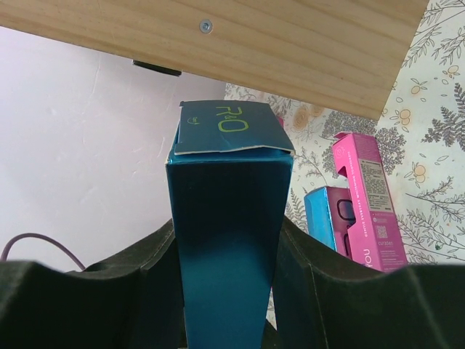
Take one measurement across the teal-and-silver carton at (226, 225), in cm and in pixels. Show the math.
Physical size ≈ 3.8 cm
Opposite edges: (173, 220), (279, 231)
Size in the image = √((279 - 173)² + (231 - 220)²) = 107 px
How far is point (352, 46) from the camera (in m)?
0.265
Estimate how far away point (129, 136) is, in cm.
76.0
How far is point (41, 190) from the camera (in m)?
0.704
